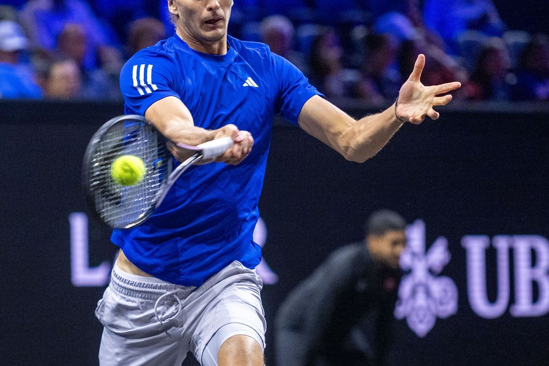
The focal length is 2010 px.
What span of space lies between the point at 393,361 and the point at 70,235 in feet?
6.68

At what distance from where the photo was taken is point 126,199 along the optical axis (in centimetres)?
669

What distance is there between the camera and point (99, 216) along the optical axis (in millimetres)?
6421

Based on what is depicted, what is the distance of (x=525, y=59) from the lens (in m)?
16.3

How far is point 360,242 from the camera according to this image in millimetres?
11365

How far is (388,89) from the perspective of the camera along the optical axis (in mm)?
15210

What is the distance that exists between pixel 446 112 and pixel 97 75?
3184 millimetres

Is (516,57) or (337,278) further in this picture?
(516,57)

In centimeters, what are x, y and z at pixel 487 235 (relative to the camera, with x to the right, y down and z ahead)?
(123, 31, 1164)

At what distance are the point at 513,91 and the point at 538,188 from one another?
14.0 feet

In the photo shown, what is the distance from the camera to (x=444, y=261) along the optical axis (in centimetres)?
1152

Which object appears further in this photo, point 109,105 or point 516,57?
point 516,57

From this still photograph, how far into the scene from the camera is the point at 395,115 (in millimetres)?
6773

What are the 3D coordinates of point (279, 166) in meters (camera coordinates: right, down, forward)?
(0.03, -0.09, 11.21)

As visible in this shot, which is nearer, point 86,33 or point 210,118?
point 210,118

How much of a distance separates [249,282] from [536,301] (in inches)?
187

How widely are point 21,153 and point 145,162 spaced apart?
12.8 ft

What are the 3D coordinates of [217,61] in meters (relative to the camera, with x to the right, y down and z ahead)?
(-0.21, -0.45, 7.36)

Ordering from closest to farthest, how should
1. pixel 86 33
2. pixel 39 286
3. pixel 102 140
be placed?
1. pixel 102 140
2. pixel 39 286
3. pixel 86 33

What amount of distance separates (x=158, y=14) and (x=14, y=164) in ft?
18.9

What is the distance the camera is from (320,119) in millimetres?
7374

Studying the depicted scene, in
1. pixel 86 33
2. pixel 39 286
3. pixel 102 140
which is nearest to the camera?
pixel 102 140

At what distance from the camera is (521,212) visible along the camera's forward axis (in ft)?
38.5
